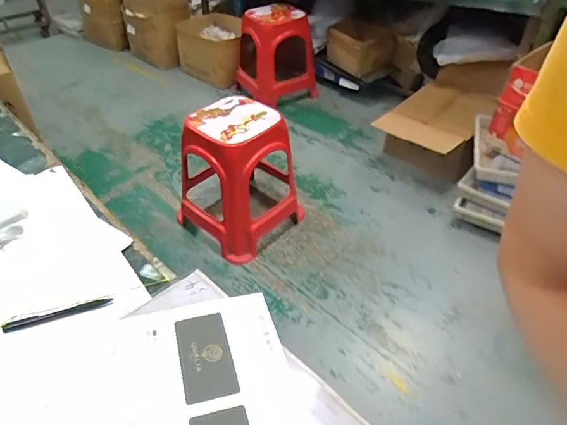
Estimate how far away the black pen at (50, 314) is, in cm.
55.2
